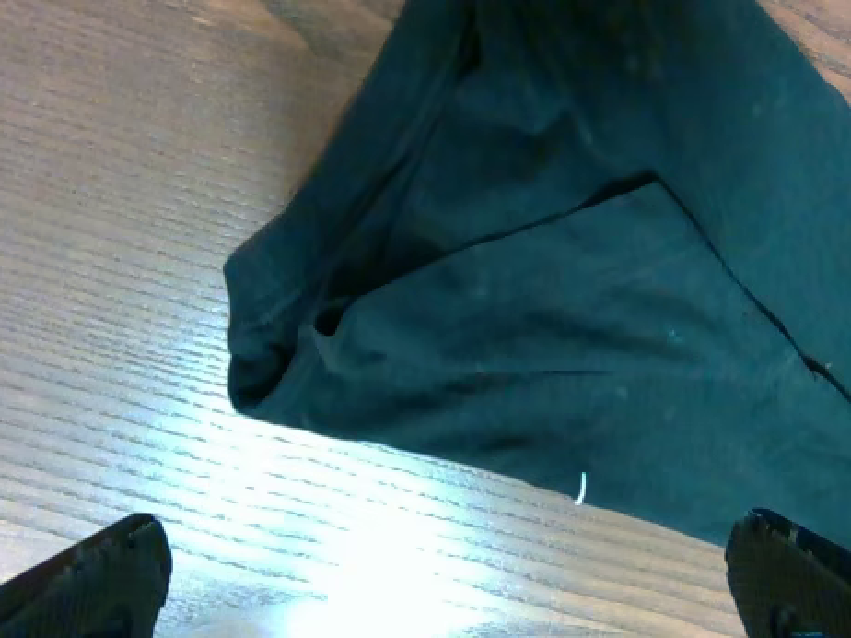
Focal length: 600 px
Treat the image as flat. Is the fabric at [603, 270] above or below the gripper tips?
above
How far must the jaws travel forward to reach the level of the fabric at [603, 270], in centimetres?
12.9 centimetres
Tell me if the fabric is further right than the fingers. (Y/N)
Y
